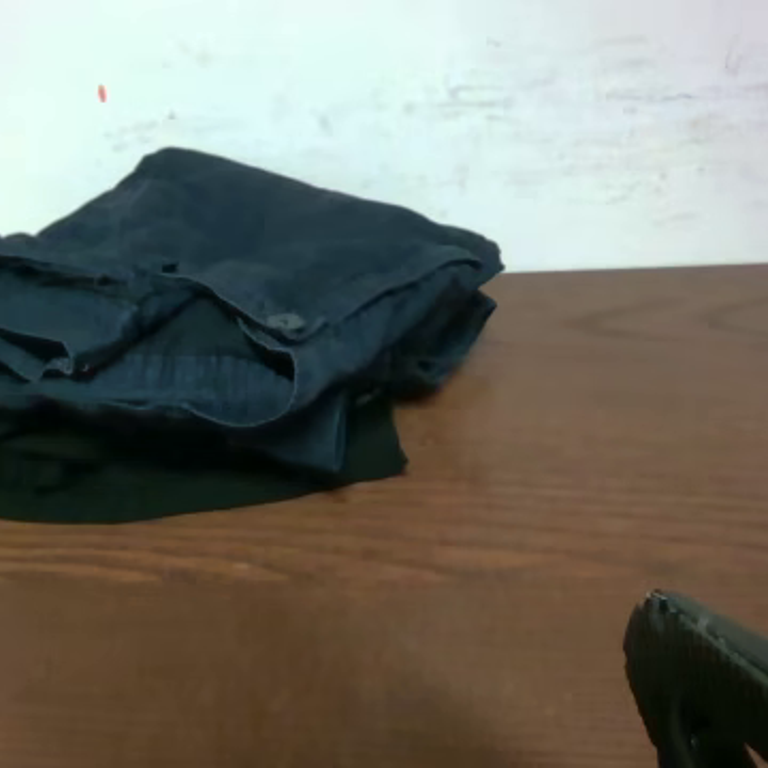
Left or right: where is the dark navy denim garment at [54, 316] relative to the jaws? left
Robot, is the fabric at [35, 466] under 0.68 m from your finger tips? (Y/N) Y
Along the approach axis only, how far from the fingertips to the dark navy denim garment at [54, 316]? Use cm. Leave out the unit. 23.1
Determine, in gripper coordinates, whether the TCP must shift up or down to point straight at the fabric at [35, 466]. down
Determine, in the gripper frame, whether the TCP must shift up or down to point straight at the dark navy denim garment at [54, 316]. down
